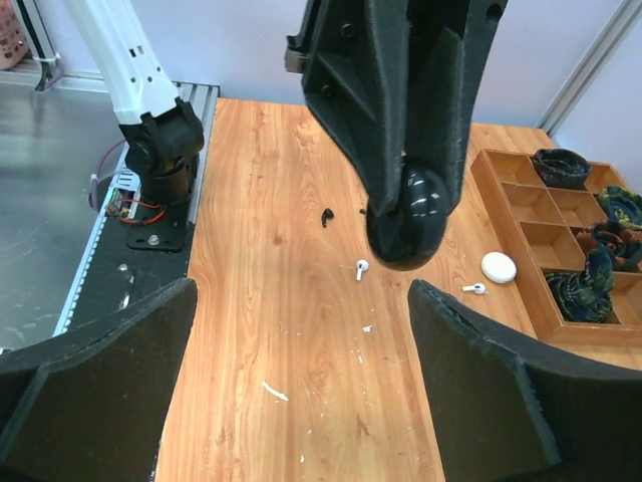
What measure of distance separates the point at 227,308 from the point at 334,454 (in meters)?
0.201

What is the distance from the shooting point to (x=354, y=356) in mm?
460

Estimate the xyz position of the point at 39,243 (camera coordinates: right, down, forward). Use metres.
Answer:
(-0.351, 0.006, 0.486)

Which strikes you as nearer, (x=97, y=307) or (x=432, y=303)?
(x=432, y=303)

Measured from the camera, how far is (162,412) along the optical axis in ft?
0.391

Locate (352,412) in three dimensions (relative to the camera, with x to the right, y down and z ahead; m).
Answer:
(0.037, 0.187, 0.419)

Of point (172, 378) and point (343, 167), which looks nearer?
point (172, 378)

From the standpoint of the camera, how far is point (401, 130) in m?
0.150

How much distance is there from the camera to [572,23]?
2.352 feet

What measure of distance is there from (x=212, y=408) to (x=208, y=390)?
0.020 m

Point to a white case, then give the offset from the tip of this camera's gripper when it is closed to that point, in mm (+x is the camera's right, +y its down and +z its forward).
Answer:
[500,266], offset (268, 21, 410)

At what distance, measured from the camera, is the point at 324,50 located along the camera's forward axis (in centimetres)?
17.5

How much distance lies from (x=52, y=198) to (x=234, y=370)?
0.356 meters

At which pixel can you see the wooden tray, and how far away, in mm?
(510, 241), 590 mm

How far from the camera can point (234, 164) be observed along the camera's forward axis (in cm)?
63.9

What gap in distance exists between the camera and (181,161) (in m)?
0.478

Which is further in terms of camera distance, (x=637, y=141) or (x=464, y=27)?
(x=637, y=141)

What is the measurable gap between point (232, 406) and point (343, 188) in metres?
0.373

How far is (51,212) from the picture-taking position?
0.519 metres
